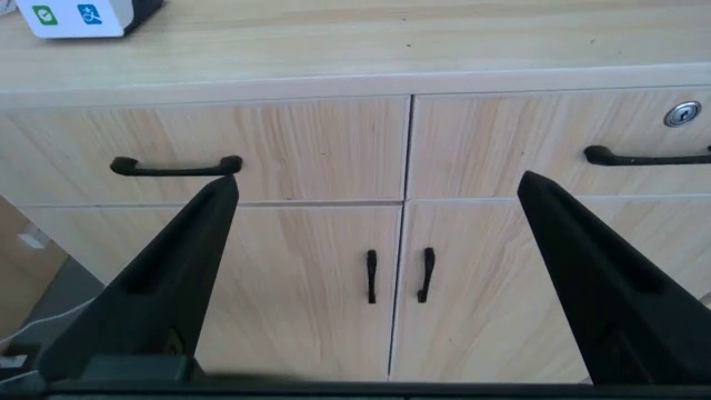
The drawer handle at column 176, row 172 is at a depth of 14.6 inches.
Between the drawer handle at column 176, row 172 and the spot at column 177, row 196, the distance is 2.5 inches.
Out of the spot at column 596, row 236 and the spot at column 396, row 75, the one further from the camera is the spot at column 396, row 75.
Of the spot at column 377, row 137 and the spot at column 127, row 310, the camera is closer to the spot at column 127, row 310.
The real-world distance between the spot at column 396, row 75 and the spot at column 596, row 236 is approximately 9.6 inches.
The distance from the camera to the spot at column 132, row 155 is 14.6 inches.
